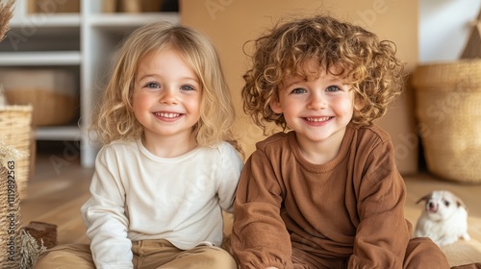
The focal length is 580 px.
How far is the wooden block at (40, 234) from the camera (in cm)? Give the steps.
Opposite edges: (24, 228), (57, 228)
Real size ≈ 7.3 cm
Size in the image = 57 - 24 = 33 px
Depth = focal length * real size / size in the image = 580 * 7.3 / 33 = 128.3 cm
